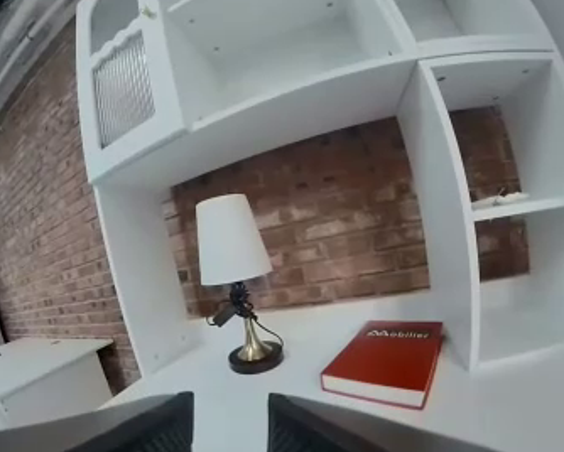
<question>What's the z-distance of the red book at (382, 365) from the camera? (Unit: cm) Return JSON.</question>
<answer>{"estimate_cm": 39.0}</answer>
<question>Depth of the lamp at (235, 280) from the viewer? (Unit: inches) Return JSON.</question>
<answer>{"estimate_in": 18.5}</answer>
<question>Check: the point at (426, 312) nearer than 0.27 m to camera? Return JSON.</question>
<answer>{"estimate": false}</answer>
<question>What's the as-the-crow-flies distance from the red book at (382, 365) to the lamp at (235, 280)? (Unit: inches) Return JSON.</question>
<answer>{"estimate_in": 11.9}</answer>
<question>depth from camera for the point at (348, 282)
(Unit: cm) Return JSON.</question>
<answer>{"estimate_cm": 69.9}</answer>
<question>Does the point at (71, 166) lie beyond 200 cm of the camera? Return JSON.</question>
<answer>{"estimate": false}</answer>
